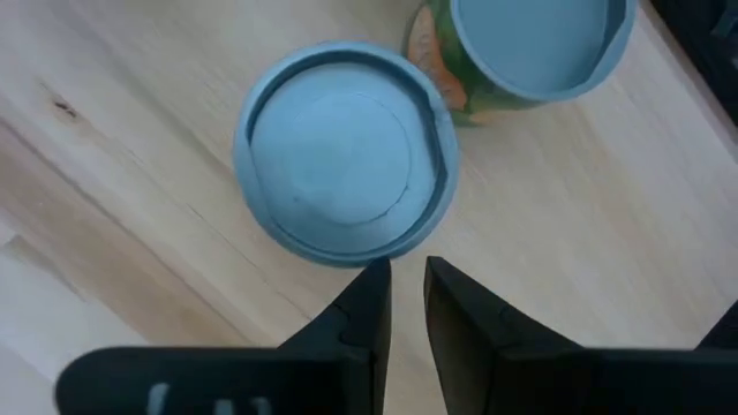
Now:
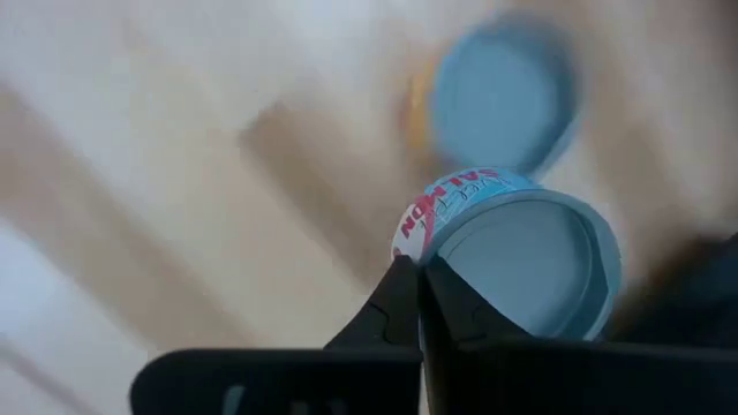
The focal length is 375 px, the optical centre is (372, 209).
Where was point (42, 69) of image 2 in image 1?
out of view
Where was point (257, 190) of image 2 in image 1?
out of view
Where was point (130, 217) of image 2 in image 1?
out of view
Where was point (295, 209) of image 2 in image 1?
out of view
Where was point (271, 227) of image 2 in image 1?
out of view
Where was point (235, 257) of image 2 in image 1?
out of view
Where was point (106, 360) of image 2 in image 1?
out of view
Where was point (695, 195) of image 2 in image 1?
out of view
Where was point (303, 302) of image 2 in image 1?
out of view
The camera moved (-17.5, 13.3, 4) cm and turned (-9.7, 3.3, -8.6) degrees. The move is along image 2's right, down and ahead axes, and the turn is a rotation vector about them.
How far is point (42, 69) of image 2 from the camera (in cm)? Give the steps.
Match in image 1: out of view, so can't triangulate
Depth: about 13.5 cm
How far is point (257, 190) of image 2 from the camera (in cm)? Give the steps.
Match in image 1: out of view, so can't triangulate
Depth: about 16.2 cm
